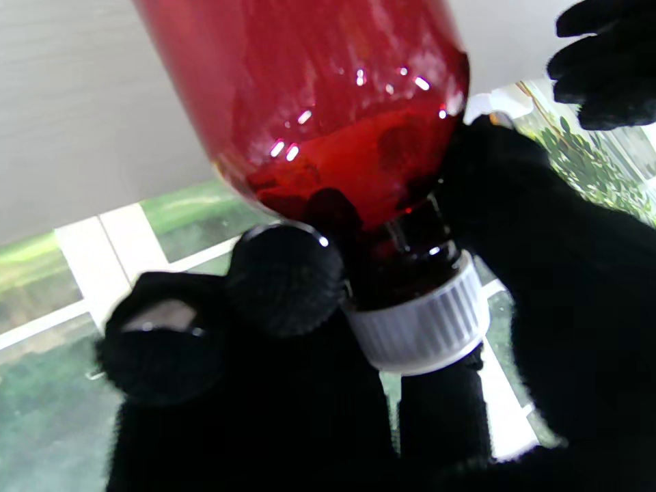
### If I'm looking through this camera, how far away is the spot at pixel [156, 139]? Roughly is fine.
About 13 inches.

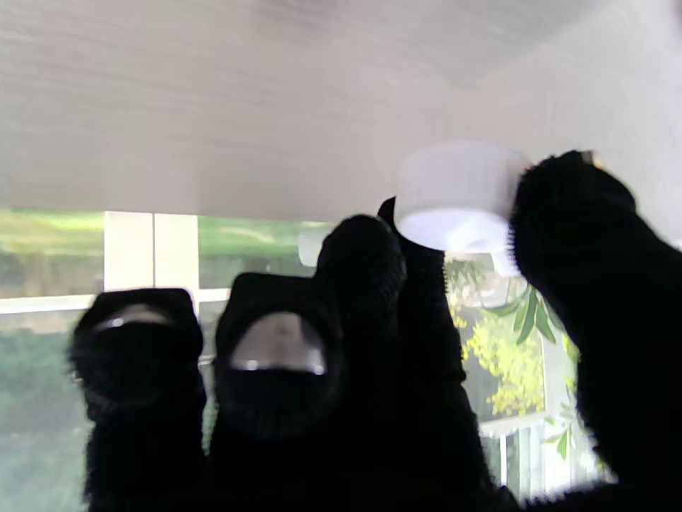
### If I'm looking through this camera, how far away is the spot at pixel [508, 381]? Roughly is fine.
About 24 inches.

